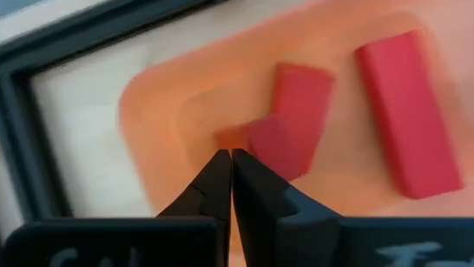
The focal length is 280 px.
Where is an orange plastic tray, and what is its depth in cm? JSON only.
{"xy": [201, 93], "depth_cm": 17.9}
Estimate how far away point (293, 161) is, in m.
0.161
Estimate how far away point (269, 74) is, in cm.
17.5
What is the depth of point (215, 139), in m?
0.178
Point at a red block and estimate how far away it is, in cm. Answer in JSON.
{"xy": [407, 116], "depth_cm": 15.4}
